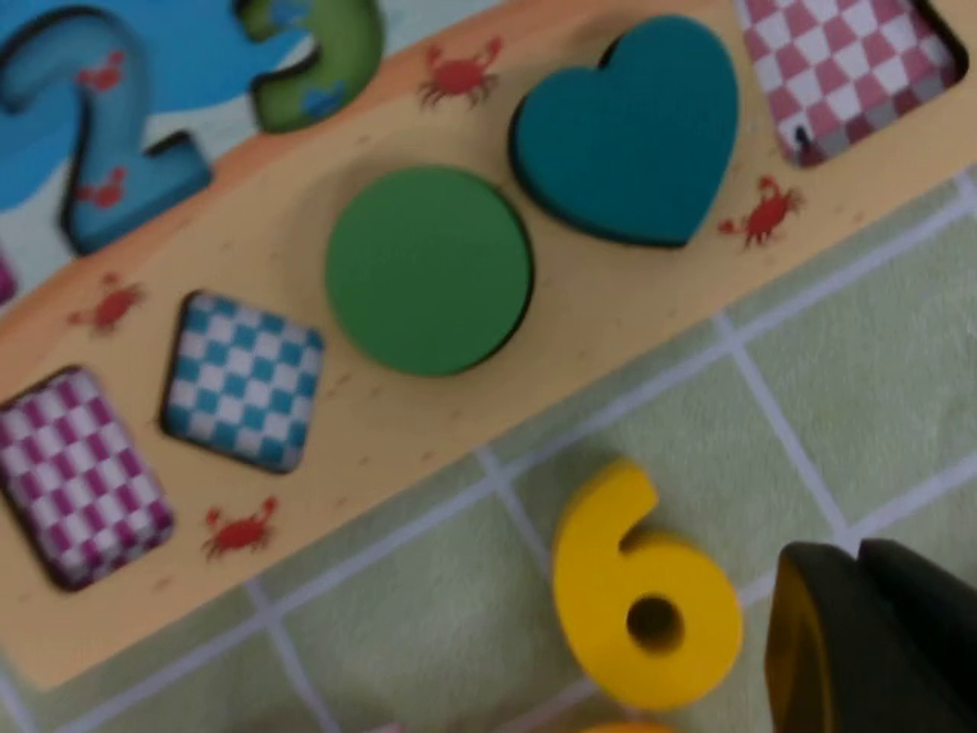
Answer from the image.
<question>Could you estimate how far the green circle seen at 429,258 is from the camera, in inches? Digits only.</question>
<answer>5.9</answer>
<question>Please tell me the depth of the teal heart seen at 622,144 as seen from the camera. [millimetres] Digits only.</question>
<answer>149</answer>
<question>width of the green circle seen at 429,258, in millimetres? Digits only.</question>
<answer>33</answer>
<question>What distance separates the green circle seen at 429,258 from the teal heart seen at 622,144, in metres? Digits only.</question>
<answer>0.036</answer>
